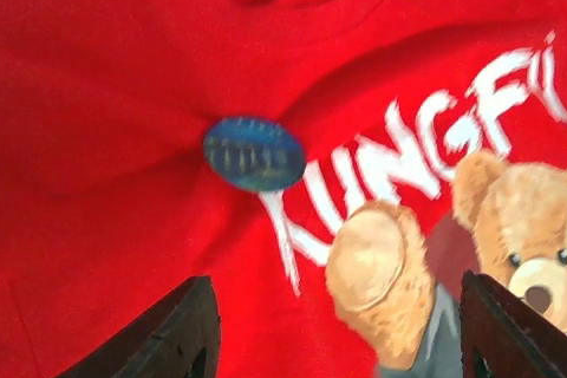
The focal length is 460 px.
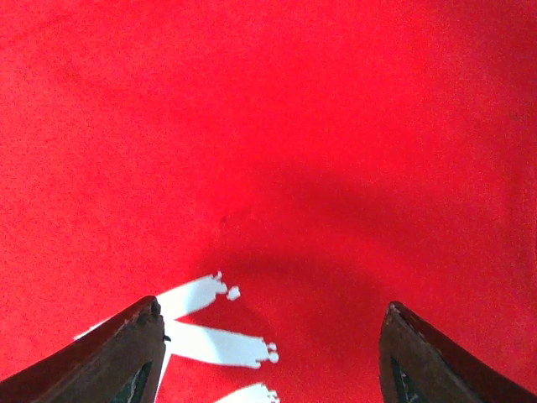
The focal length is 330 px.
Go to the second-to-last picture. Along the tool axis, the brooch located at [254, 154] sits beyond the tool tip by 11.0cm.
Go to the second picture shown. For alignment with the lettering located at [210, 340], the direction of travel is left.
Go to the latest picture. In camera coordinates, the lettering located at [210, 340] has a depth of 10.8cm.
